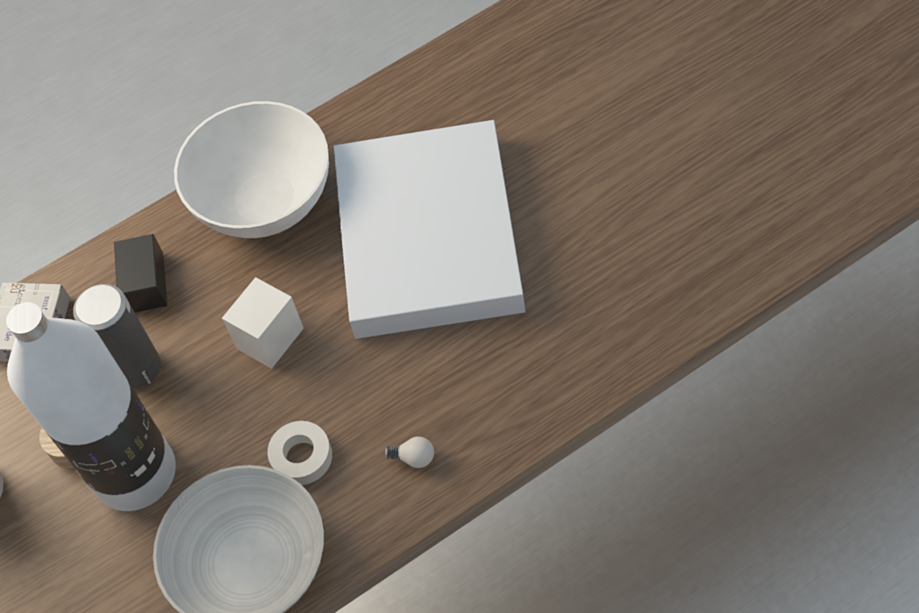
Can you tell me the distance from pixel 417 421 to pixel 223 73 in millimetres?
1309

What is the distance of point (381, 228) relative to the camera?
5.138ft

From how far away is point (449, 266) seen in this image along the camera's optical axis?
1.532 meters

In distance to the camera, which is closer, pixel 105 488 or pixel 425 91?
pixel 105 488

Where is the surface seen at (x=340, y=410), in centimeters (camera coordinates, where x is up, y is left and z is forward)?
(-10.7, 12.3, 150.0)

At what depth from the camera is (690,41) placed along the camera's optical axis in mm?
1702

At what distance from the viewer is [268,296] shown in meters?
1.504

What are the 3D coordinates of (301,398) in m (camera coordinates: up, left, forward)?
(-0.095, 0.165, 1.513)

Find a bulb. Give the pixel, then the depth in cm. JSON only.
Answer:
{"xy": [412, 452], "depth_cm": 143.5}

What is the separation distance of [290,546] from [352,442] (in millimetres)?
125

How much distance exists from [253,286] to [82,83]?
127.9 centimetres

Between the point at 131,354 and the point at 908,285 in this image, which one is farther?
the point at 908,285

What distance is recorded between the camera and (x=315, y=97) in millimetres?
2564

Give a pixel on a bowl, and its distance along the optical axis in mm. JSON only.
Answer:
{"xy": [253, 169], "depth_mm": 1666}

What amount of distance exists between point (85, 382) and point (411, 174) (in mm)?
478

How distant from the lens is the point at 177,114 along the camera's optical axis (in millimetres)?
2578

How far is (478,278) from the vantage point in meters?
1.521

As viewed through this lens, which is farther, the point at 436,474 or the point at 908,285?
the point at 908,285

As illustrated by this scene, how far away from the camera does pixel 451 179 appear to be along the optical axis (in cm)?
159.0
